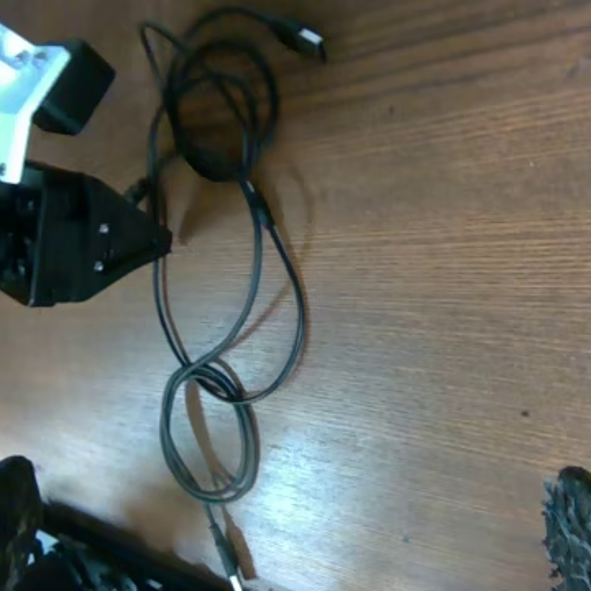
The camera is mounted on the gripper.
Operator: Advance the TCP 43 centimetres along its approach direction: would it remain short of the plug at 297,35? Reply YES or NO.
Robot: NO.
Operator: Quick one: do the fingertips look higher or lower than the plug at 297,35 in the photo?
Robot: The fingertips are lower in the photo.
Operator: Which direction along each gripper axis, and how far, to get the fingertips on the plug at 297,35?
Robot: Go 0.2 centimetres left, 7.9 centimetres up and 21.8 centimetres forward.
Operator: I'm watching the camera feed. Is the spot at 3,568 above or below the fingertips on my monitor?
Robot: The spot at 3,568 appears below the fingertips in the picture.
